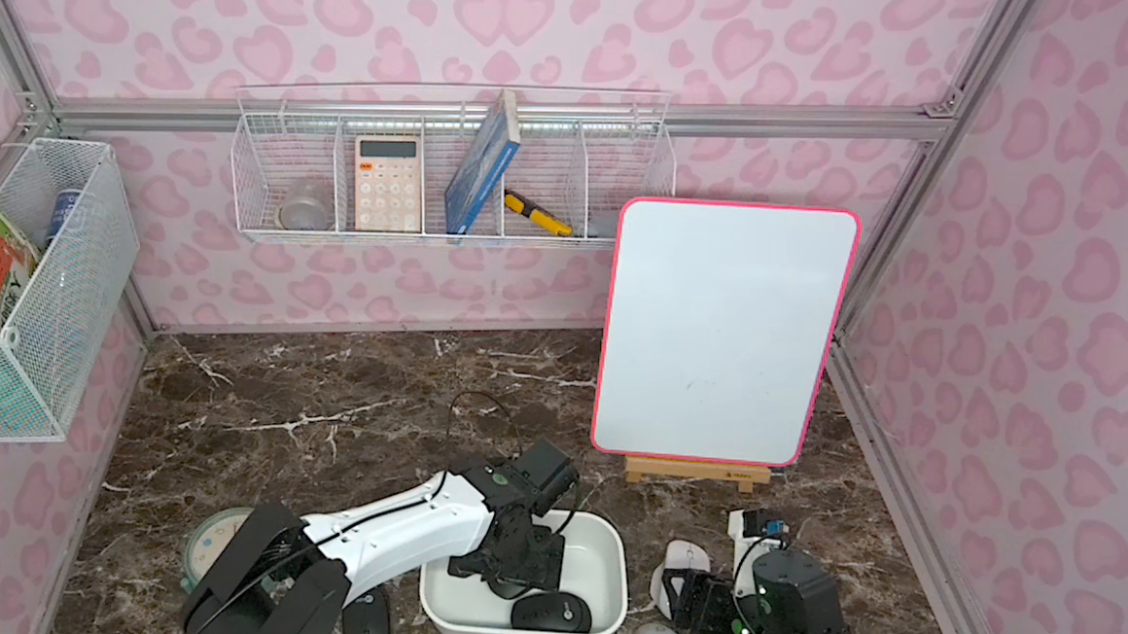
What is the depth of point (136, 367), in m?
1.251
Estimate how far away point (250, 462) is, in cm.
106.3
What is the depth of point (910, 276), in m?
1.101
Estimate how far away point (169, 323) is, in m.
1.269
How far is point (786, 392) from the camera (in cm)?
95.2
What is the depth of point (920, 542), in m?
0.998
